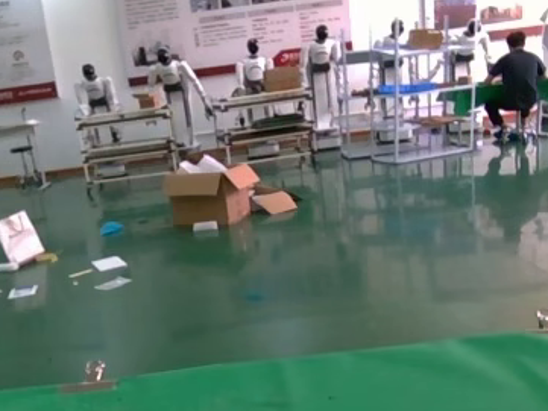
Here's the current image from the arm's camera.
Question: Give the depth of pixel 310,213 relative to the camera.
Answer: ~4.86 metres.

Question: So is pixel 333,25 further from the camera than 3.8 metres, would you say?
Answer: Yes.

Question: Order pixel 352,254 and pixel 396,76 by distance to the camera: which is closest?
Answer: Pixel 352,254.

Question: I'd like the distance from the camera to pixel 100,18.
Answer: ~6.77 metres.

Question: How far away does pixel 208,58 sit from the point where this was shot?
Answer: ~7.06 metres.

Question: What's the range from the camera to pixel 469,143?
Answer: ~7.04 metres.

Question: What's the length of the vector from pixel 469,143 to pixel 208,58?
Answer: ~3.14 metres.

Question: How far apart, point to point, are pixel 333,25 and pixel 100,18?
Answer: ~2.65 metres.

